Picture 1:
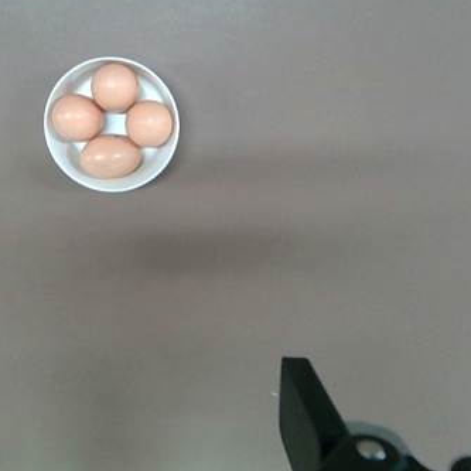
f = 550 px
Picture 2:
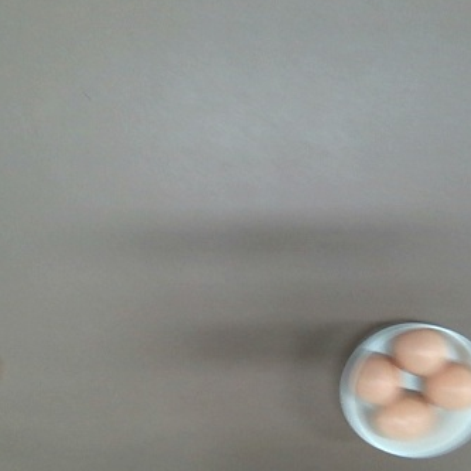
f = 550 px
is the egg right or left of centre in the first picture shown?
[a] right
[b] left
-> [b] left
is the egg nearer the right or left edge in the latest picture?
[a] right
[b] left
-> [a] right
